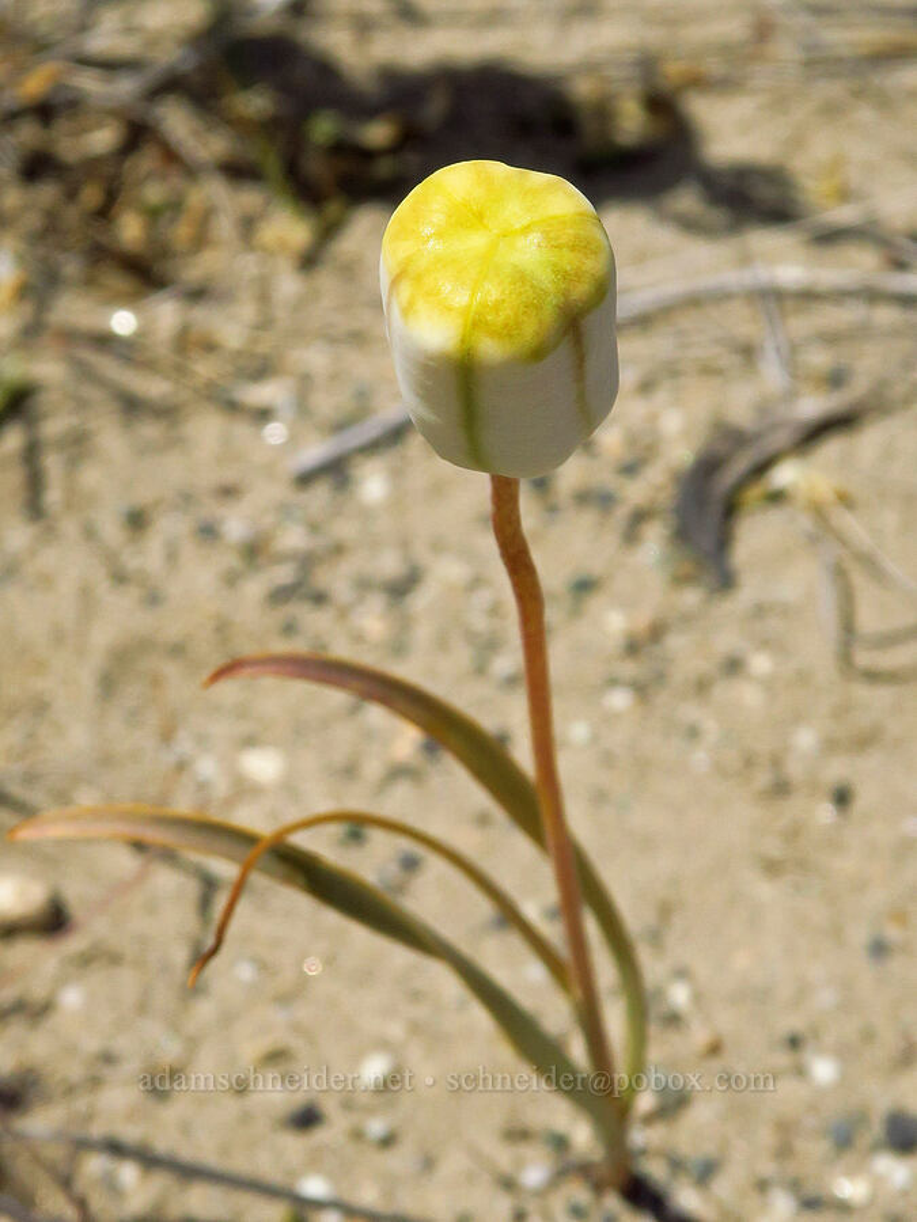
Input: depth of the flowering plant
a: 3.5cm b: 12.9cm c: 6.7cm d: 1.8cm
Output: b
Input: depth of the yellow seed capsule
a: 7.7cm b: 12.2cm c: 19.6cm
Output: b
Input: depth of the point at 525,394
a: 18.2cm b: 12.7cm c: 26.1cm
Output: b
Input: Judge whether the point at 573,410 lies more than 30cm away from the camera.
a: No b: Yes
Output: a
